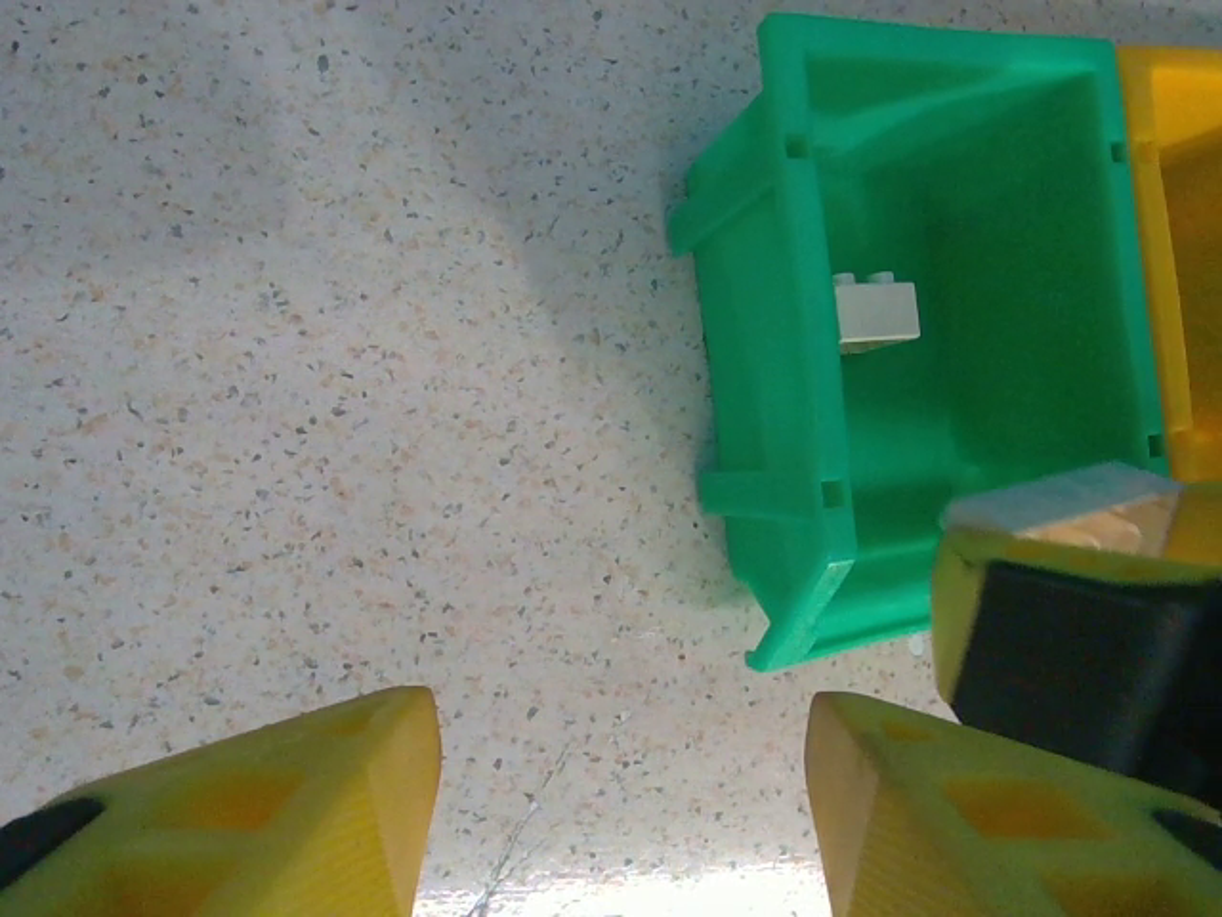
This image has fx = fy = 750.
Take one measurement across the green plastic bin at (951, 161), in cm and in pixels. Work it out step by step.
Physical size ~ 13.0 cm
Opposite edges: (709, 350), (1141, 296)
Apparent size = sqrt((1141 - 709)**2 + (350 - 296)**2) = 435 px
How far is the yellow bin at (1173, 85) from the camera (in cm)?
23.2
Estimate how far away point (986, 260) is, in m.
0.266
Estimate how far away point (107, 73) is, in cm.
21.4
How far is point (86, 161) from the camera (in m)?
0.211
